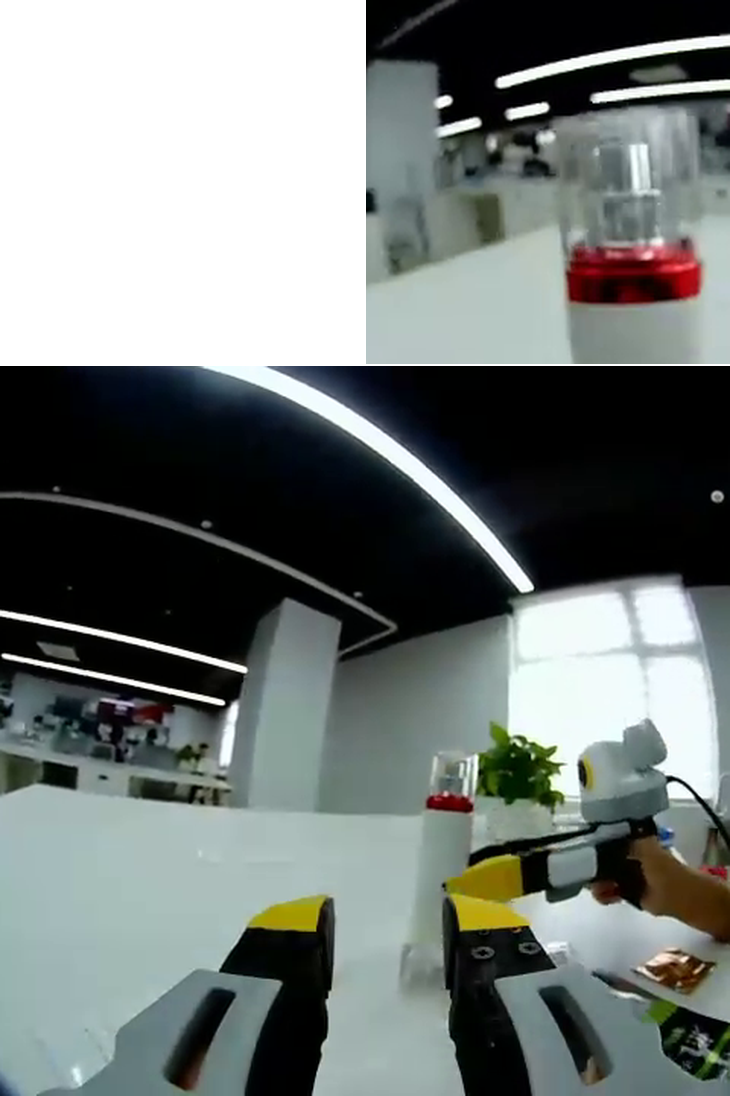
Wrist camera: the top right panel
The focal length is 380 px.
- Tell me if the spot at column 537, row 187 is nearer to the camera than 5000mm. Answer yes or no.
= Yes
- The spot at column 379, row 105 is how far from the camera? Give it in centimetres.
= 403.5
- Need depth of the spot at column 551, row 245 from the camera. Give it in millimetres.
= 758
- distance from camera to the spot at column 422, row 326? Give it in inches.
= 15.5
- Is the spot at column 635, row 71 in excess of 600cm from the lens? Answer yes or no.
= No
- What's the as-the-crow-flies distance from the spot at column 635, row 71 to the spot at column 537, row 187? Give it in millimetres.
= 2304
